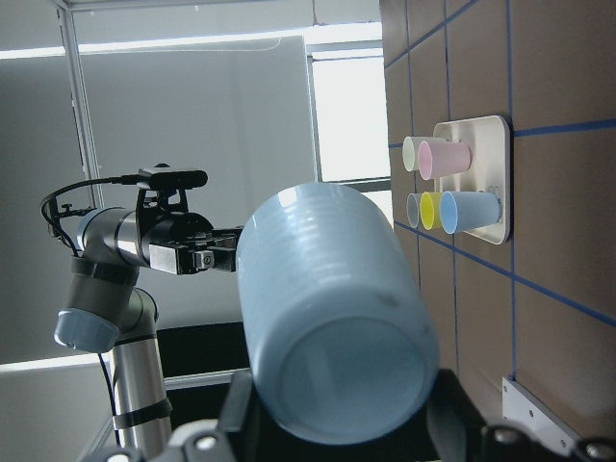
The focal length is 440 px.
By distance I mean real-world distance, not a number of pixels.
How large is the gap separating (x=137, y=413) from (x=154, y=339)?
0.11 meters

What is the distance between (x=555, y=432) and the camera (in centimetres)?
66.7

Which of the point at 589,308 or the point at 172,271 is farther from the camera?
the point at 589,308

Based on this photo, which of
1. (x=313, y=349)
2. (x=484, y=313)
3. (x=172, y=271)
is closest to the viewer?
(x=313, y=349)

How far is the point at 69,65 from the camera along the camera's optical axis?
4.271 ft

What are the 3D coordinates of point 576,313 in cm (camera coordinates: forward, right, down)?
(60.8, 36.0, 11.7)

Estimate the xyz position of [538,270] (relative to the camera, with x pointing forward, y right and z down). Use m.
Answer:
(0.684, 0.346, 0.066)

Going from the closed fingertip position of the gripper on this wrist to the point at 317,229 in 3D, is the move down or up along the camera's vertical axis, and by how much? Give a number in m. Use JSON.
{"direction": "up", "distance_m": 0.060}

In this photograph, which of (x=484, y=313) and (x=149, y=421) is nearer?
(x=149, y=421)

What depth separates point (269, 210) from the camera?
173 millimetres

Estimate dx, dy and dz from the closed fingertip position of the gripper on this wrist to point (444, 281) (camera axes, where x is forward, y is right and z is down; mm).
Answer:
(925, 307, 70)

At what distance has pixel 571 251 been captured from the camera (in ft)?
1.98

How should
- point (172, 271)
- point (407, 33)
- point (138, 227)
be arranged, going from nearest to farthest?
point (172, 271)
point (138, 227)
point (407, 33)

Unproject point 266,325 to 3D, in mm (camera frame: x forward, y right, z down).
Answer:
(126, -13, 28)

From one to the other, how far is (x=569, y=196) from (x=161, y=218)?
1.732 feet

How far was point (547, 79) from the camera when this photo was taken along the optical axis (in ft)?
2.02

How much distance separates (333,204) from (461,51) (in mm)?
820

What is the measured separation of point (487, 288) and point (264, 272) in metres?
0.81

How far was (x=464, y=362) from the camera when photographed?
101.4 centimetres

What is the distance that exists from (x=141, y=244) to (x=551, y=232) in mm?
556

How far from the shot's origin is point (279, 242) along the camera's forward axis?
0.492 ft

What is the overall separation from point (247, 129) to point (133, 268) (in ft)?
7.10

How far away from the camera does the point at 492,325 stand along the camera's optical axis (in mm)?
858

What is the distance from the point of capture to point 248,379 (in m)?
0.14

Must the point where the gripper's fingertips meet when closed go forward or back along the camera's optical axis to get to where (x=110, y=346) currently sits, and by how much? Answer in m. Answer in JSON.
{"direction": "forward", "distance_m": 0.426}

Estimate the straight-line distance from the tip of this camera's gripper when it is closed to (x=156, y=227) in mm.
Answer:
402

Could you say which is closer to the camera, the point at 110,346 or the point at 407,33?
the point at 110,346
